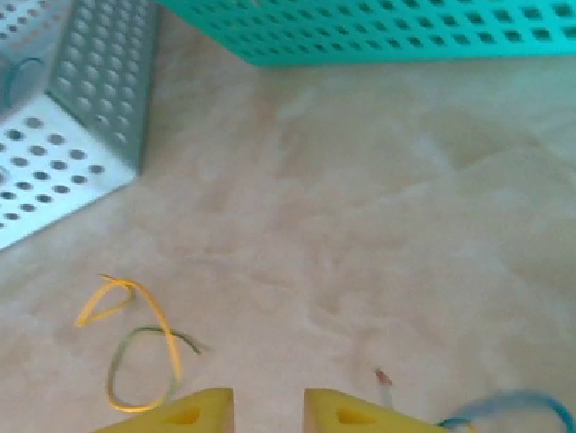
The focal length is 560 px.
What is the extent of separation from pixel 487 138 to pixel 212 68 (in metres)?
0.203

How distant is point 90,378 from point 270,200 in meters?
0.122

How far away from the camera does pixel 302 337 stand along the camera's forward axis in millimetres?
218

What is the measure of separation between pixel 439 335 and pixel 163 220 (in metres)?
0.169

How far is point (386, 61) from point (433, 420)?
0.554ft

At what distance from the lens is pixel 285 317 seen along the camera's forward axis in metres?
0.227

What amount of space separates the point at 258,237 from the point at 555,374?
135mm

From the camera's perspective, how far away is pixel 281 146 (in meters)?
0.286

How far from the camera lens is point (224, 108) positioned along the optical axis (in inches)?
13.08

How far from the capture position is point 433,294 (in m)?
0.199

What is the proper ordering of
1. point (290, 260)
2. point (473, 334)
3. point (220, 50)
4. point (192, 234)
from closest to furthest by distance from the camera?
point (473, 334) < point (290, 260) < point (192, 234) < point (220, 50)

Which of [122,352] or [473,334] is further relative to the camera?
[122,352]

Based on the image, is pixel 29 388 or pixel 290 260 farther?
pixel 29 388

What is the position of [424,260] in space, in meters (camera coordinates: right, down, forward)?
(0.050, 0.016, 0.208)

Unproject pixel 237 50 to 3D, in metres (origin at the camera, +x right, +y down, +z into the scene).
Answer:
(-0.029, -0.094, 0.313)

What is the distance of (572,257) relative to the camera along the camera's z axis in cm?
18.2

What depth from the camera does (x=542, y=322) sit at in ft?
0.575

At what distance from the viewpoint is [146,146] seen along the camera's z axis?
35.6 centimetres

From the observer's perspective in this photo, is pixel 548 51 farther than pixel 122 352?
No

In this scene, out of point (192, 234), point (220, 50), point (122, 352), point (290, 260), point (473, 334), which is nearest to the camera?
point (473, 334)

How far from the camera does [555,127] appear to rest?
21.0 cm

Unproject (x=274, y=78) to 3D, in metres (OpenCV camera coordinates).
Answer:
(-0.008, -0.080, 0.322)

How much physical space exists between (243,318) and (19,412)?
0.449 ft
